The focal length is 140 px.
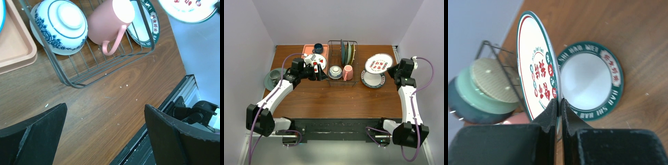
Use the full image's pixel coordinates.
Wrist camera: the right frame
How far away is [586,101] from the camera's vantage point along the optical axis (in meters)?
0.356

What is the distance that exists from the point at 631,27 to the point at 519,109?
1.470ft

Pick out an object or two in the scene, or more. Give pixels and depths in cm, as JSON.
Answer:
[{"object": "white plate", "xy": [537, 68], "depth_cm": 23.3}, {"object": "green-rimmed plate", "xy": [587, 80], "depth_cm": 35.6}]

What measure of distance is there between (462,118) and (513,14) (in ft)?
1.296

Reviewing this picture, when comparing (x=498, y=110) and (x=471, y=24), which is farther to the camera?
(x=471, y=24)

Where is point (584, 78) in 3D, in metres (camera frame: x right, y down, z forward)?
(0.063, -0.015, 0.361)

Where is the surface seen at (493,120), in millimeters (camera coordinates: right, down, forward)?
(-201, 106, 402)

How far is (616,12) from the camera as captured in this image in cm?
30.6

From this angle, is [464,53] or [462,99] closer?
[462,99]

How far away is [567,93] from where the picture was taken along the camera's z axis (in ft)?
1.287

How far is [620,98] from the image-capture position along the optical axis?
310 millimetres

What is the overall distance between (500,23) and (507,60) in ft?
0.466

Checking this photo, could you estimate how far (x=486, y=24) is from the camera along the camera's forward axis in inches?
18.94

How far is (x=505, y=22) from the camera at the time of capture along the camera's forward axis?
1.695ft

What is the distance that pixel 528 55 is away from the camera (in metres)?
0.251

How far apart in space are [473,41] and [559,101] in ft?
1.710

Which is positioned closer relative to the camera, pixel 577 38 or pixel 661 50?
pixel 661 50

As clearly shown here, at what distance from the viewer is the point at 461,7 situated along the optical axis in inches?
15.82
